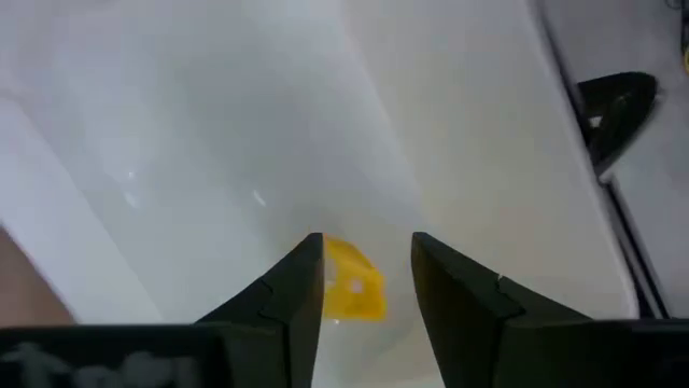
> Which has the larger distance to the camera, pixel (373, 43) or pixel (126, 144)? Reply in plain English.
Looks like pixel (373, 43).
> What's the camera depth reading for pixel (307, 47)? Reply in plain English.
Looks like 0.149 meters.
> Please tell me the depth of pixel (349, 61) as seen from the camera. Reply in plain English.
That's 0.157 meters.
